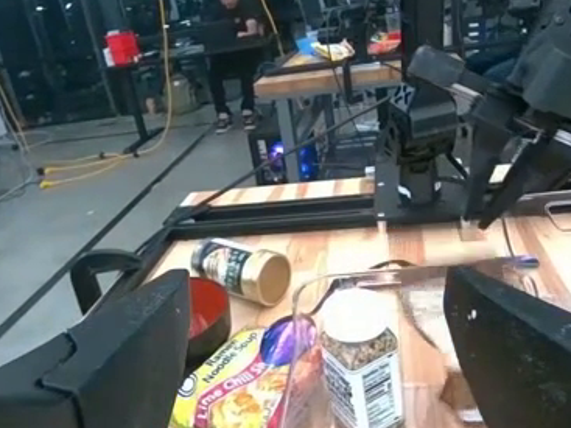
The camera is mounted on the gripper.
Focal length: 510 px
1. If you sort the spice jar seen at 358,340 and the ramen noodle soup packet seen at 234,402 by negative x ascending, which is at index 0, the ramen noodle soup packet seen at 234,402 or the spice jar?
The spice jar
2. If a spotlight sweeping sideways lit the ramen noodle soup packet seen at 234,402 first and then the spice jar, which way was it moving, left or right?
Right
